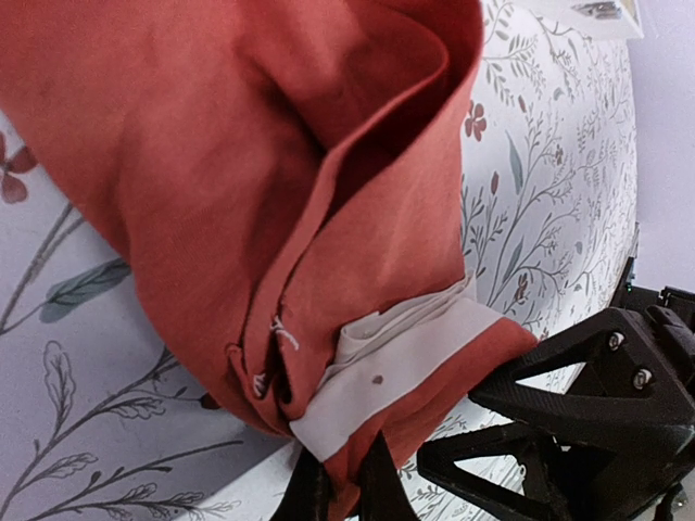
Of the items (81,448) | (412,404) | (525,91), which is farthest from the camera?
(525,91)

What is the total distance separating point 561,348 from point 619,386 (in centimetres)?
2.8

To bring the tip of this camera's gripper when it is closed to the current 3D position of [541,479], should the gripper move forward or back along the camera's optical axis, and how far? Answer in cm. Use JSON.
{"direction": "forward", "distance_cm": 2.8}

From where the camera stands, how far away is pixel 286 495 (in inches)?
2.45

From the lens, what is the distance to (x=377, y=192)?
71 millimetres

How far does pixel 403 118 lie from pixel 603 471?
0.147 m

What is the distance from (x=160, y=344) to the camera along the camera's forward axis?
2.81 inches

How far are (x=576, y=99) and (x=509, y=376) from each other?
217mm

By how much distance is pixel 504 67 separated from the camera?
0.141m

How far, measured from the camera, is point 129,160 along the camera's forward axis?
0.166 ft

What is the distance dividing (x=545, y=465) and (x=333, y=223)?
0.143 m

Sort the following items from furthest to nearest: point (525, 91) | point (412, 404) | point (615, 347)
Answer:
point (525, 91) → point (615, 347) → point (412, 404)

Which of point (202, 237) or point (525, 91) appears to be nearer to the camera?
point (202, 237)

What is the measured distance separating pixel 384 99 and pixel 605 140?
33.3 centimetres

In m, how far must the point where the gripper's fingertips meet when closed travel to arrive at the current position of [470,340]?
0.046

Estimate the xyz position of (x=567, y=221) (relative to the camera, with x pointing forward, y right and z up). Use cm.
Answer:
(22.1, 15.2, 2.3)

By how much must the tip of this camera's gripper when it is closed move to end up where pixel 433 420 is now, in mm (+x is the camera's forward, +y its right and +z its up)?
(4, 25, 4)

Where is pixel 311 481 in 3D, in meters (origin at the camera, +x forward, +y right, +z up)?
(0.067, -0.007, -0.047)

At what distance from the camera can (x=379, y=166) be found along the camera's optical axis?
2.90 inches

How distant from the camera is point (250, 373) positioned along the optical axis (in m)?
0.073

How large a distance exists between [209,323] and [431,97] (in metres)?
0.064

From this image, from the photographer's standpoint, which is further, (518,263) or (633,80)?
(633,80)

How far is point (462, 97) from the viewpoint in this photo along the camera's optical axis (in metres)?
0.070

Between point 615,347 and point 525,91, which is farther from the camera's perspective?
point 525,91

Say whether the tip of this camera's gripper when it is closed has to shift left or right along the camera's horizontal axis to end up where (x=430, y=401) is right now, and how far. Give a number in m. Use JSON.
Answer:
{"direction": "right", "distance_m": 0.023}

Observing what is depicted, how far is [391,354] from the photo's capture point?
0.093 metres

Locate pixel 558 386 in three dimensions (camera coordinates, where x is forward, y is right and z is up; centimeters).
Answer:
(29.4, 20.2, -12.4)
